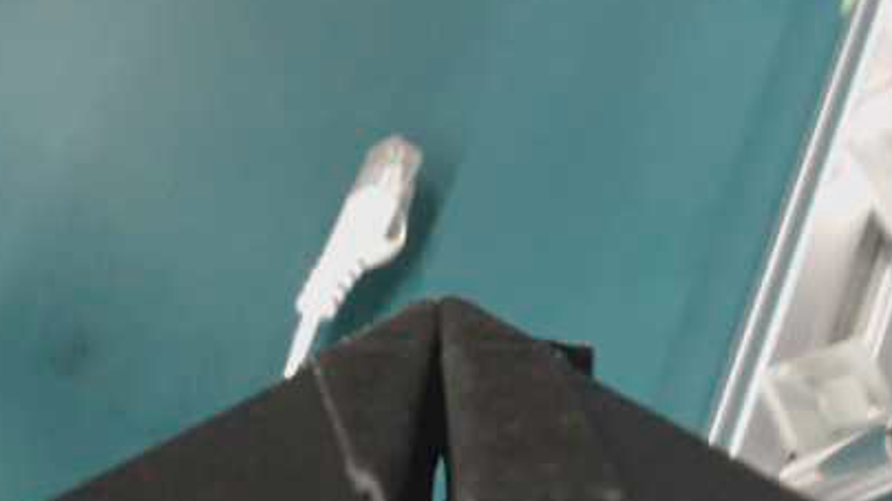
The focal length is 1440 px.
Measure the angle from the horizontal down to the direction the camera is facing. 69 degrees
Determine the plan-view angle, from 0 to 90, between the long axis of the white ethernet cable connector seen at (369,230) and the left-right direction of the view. 67 degrees
